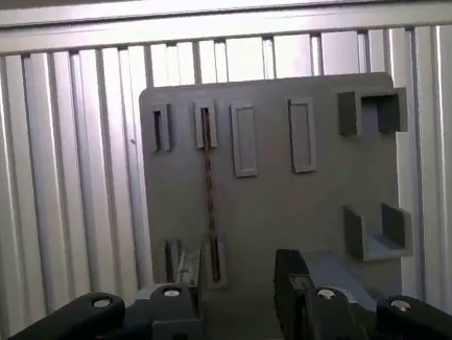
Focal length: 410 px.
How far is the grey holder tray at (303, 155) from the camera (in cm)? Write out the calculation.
True size: about 20.3 cm
Edge pixels: (148, 218), (395, 201)
Size in the image = sqrt((395 - 148)^2 + (218 - 201)^2) = 248 px
Distance from the camera = focal length * true size / size in the image = 410 * 20.3 / 248 = 33.6 cm
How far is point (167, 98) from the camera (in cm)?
32.8
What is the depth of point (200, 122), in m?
0.318
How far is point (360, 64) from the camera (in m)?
0.342
